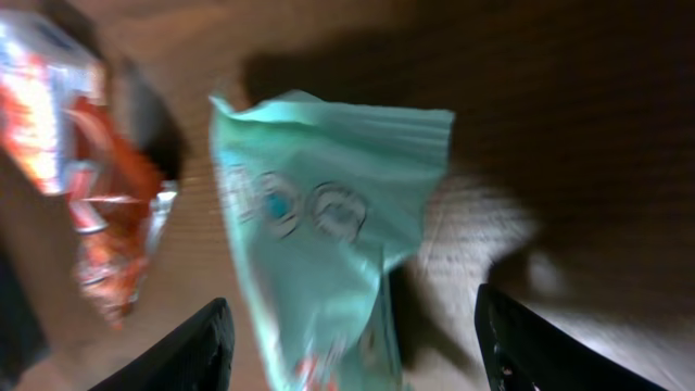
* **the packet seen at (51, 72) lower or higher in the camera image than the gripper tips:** Higher.
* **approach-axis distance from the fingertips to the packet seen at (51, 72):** 0.081 meters.
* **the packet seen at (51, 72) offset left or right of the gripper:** Left by 0.123 meters.
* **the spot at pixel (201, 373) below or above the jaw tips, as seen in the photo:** Below.
